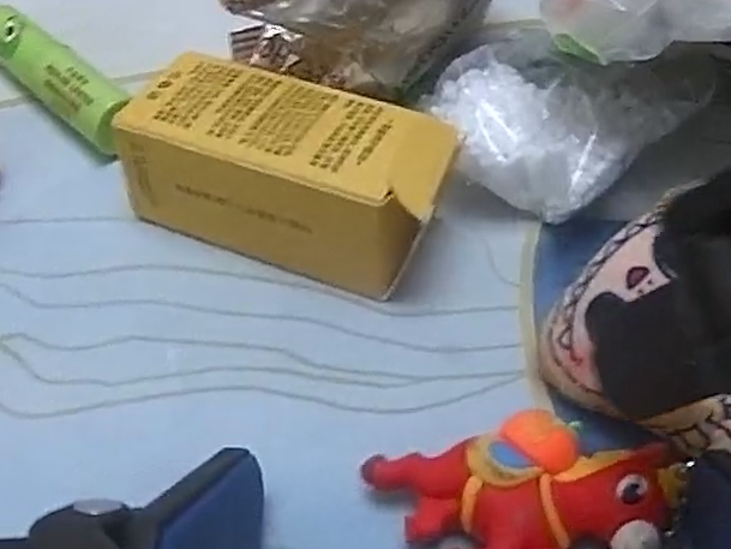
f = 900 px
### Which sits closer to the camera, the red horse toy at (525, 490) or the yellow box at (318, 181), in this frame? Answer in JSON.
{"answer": "red horse toy"}

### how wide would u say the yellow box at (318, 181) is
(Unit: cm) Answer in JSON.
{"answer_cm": 4.2}

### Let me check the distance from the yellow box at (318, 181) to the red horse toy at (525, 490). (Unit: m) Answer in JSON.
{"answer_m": 0.075}

